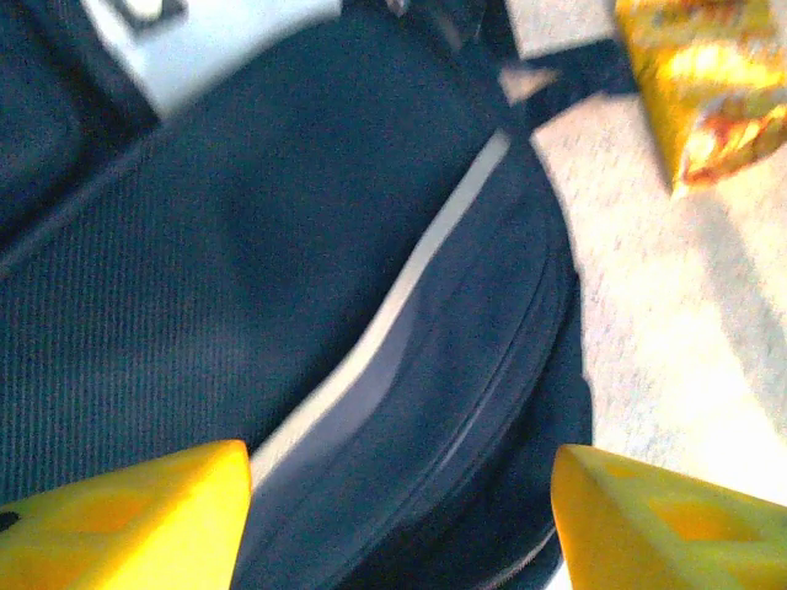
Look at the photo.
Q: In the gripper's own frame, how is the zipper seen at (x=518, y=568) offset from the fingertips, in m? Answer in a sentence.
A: The fingertips will meet the zipper seen at (x=518, y=568) after a gripper-frame move of 0.05 meters to the right, 0.12 meters down and 0.06 meters forward.
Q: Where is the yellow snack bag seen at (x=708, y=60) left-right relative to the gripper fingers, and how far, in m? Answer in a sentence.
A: The side offset from the fingertips to the yellow snack bag seen at (x=708, y=60) works out to 0.22 meters to the right.
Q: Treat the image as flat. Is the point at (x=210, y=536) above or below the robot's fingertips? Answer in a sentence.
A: In the image, the point at (x=210, y=536) is below the robot's fingertips.
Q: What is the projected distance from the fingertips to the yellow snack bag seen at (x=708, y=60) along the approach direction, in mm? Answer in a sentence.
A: In the gripper's forward direction, the gap from the tips to the yellow snack bag seen at (x=708, y=60) measures 310 millimeters.
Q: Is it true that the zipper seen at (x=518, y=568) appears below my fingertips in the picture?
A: Yep.
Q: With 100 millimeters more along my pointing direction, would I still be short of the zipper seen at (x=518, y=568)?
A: nope
